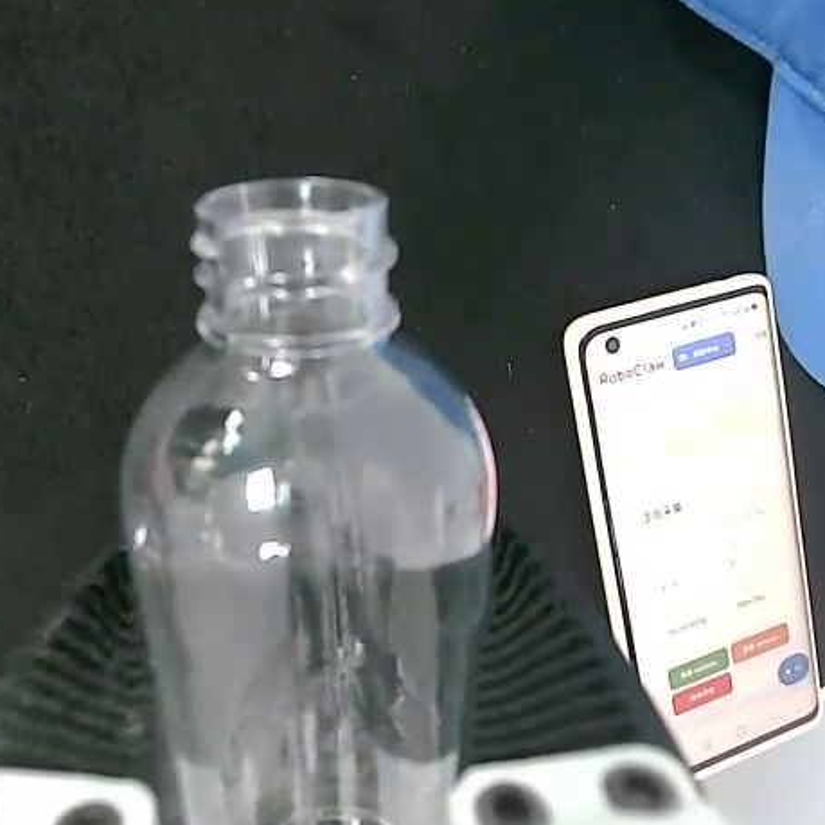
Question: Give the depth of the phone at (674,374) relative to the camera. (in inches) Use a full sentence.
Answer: From the viewpoint of this photo, the phone at (674,374) is 10.0 in away.

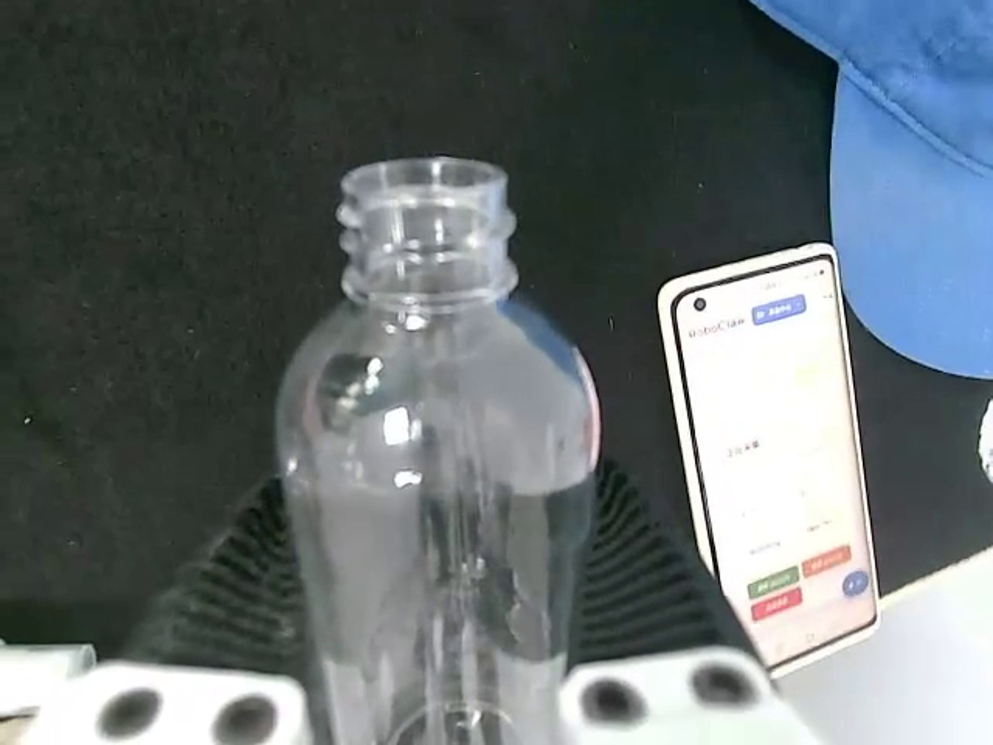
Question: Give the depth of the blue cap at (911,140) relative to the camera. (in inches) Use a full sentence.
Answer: From the viewpoint of this photo, the blue cap at (911,140) is 10.3 in away.

